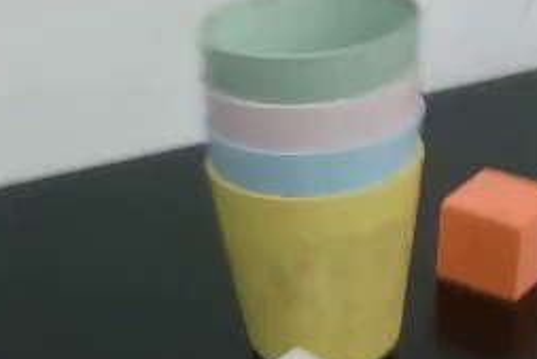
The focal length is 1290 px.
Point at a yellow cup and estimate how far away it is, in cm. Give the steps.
Location: (319, 264)
Endpoints: (232, 270), (408, 254)
Size in the image = √((408 − 232)² + (270 − 254)²) = 177 px
Actual size ≈ 6.7 cm
Depth = focal length × actual size / size in the image = 1290 × 6.7 / 177 = 48.8 cm
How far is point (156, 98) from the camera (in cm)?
67.7
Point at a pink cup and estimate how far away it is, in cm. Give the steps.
Location: (368, 117)
Endpoints: (208, 128), (423, 105)
Size in the image = √((423 − 208)² + (128 − 105)²) = 216 px
Actual size ≈ 7.4 cm
Depth = focal length × actual size / size in the image = 1290 × 7.4 / 216 = 44.2 cm
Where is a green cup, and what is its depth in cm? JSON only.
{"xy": [283, 32], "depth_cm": 47.6}
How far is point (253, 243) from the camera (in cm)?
47.9
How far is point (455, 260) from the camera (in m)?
0.548
